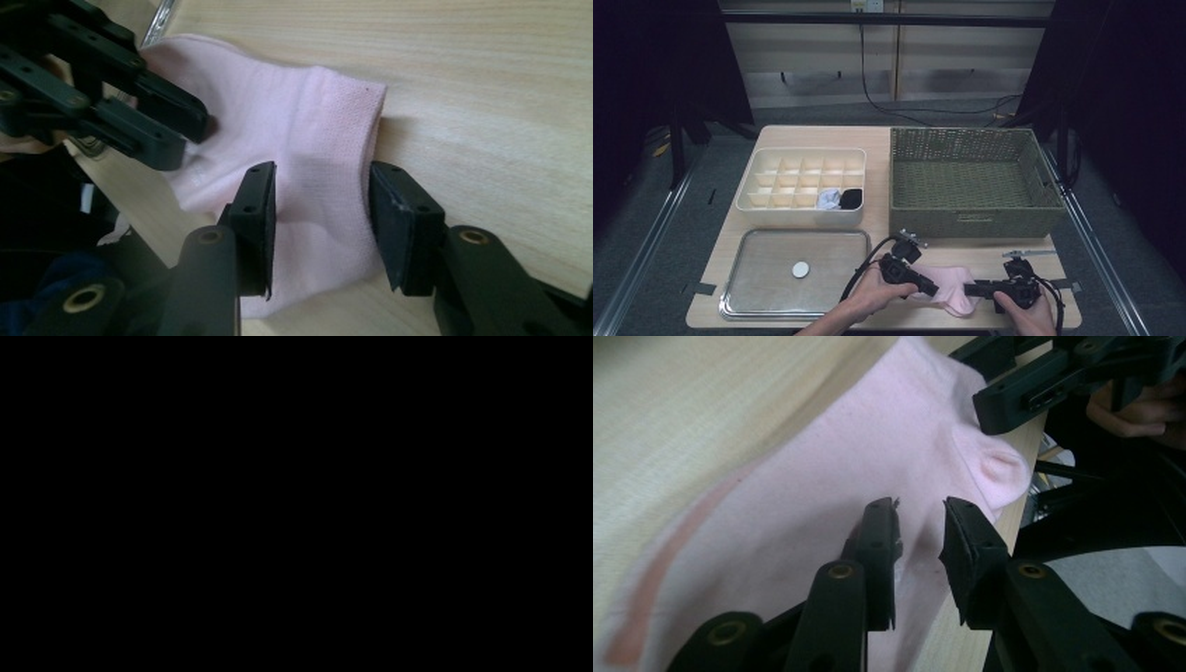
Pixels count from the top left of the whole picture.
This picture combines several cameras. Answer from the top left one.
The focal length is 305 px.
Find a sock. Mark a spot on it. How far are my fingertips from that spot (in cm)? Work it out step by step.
Where the fingertips would meet: pixel (319, 184), depth ≈ 11.2 cm
Sock: pixel (308, 140), depth ≈ 9.6 cm
Forward = object depth − fingertip depth = 9.6 − 11.2 = -1.6 cm
Right of the fingertips ≈ -0.5 cm
Down from the fingertips ≈ -1.5 cm
Total distance = √(forward² + right² + down²) = √((-1.6)² + (-0.5)² + (-1.5)²) = 2.2 cm
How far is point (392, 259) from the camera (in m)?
0.076
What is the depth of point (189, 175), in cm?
16.6
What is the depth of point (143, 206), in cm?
20.1
